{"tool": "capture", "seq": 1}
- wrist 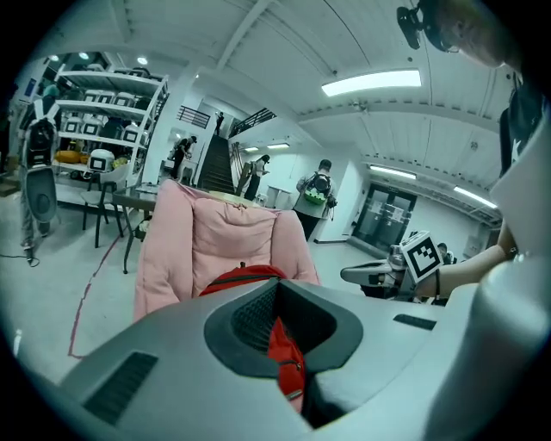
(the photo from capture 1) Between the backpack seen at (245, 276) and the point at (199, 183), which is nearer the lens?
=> The backpack seen at (245, 276)
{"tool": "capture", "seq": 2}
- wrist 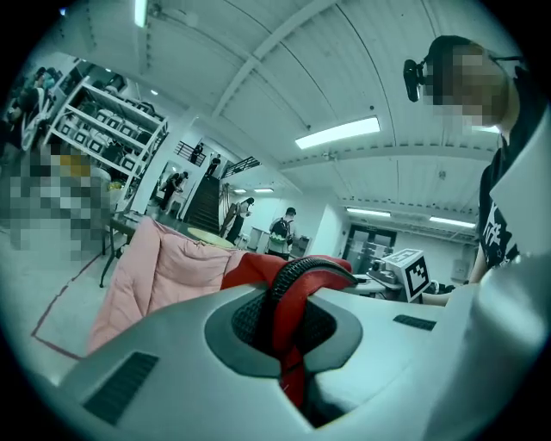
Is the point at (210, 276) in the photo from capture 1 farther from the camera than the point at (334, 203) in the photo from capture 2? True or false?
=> False
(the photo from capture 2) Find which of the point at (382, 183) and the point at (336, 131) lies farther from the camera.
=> The point at (382, 183)
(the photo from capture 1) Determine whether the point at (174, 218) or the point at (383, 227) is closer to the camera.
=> The point at (174, 218)
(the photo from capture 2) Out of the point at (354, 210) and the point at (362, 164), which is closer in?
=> The point at (362, 164)
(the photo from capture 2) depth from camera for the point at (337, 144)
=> Approximately 2.09 m
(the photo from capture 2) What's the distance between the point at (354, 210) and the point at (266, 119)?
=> Approximately 3.27 m
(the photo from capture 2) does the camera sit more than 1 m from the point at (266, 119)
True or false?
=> True
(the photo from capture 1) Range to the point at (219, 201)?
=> Approximately 0.50 m
